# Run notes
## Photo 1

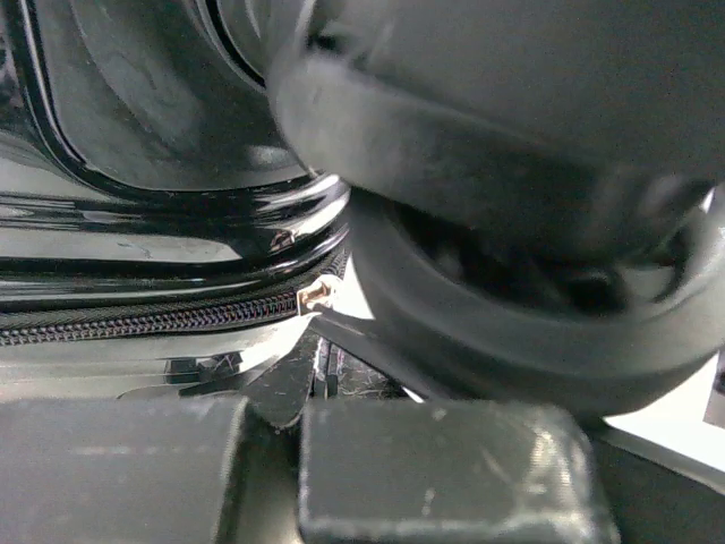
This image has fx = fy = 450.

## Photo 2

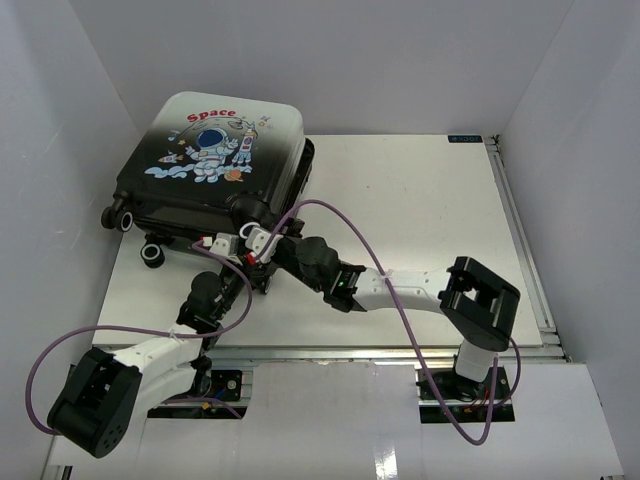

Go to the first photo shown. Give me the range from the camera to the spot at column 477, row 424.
33 mm.
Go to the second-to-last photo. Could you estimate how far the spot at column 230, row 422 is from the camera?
37 mm.
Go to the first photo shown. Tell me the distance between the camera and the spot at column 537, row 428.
33 mm.
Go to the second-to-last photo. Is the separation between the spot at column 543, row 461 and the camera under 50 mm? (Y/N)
Y.
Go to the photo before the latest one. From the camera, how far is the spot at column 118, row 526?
29 mm.
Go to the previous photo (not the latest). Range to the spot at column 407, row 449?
32 mm.
